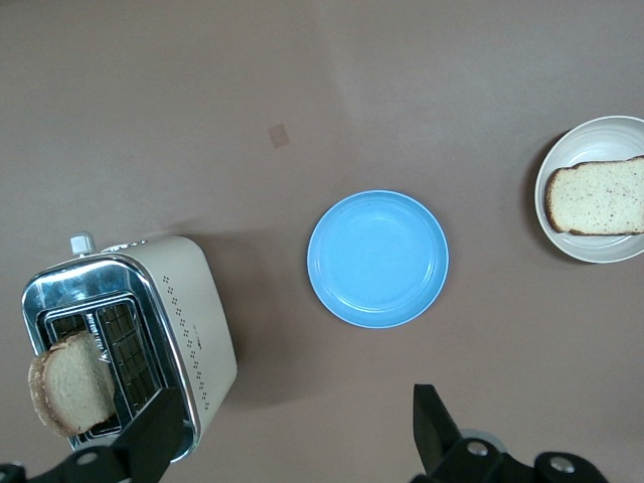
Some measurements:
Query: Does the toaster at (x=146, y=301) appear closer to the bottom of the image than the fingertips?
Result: No.
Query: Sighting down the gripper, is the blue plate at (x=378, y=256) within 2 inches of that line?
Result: No.
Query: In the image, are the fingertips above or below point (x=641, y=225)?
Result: Below.
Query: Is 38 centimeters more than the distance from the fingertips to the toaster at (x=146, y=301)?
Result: Yes.
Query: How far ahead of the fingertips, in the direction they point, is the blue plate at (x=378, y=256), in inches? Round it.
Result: About 16 inches.
